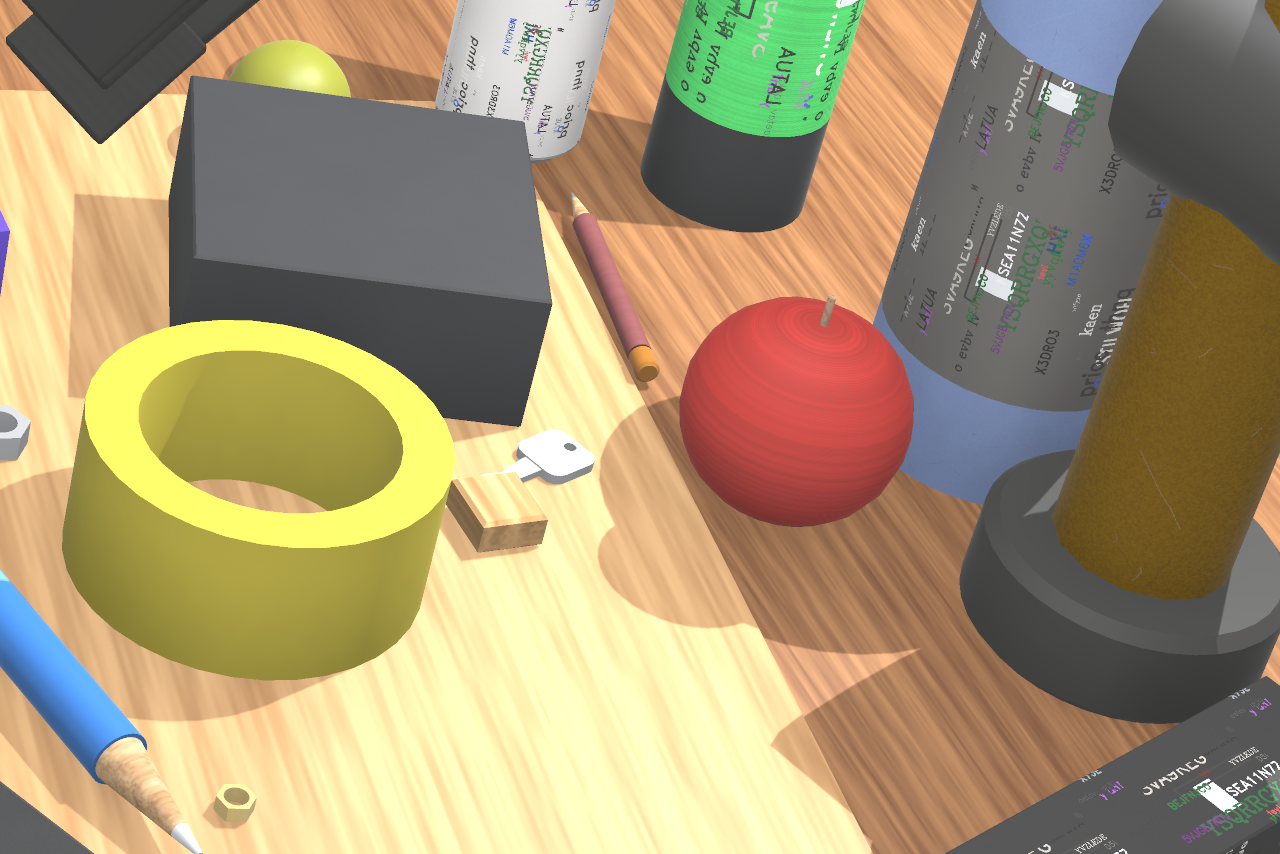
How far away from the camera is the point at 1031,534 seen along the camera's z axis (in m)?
1.092

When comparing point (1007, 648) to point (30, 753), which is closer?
point (30, 753)

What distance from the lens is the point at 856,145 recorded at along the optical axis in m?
1.330

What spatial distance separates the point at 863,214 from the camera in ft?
4.235

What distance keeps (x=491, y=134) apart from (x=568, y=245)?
67 mm

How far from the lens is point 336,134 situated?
1.155 metres

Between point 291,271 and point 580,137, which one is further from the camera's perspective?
point 580,137

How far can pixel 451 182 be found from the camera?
3.765 ft

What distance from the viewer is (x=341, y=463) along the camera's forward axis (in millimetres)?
1066

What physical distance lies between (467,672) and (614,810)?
0.065 m

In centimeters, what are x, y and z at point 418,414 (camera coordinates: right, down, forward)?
(-6.4, -0.4, 104.4)

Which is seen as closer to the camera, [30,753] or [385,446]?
[30,753]

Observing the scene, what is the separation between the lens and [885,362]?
1.097m

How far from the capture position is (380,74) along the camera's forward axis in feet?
4.241

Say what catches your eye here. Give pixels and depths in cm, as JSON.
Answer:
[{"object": "nut", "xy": [238, 796], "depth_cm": 96.4}, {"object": "key", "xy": [551, 458], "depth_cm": 111.8}]

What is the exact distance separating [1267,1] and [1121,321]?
0.520 ft

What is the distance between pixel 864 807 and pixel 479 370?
0.193 m

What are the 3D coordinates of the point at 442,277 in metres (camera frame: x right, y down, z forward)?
(-0.060, -0.046, 1.102)
